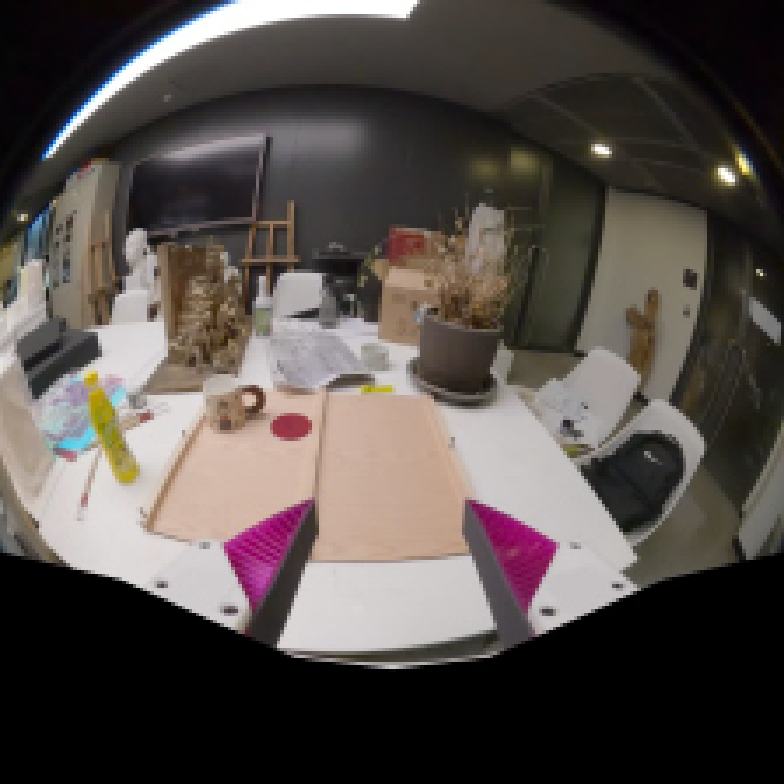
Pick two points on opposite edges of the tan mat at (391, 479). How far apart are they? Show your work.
Real span ≈ 26.2 cm
Edges: (319, 476), (463, 482)
Span in pixels = sqrt((463 - 319)^2 + (482 - 476)^2) = 144 px
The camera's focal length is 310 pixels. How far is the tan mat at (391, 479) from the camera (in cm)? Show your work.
Depth = focal length * real span / span in pixels = 310 * 26.2 / 144 = 56.4 cm
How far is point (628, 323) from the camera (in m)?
2.837
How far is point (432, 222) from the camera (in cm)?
249.8
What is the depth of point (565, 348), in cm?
373.7
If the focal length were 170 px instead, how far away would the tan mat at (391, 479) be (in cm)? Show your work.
Depth = focal length * real span / span in pixels = 170 * 26.2 / 144 = 30.9 cm
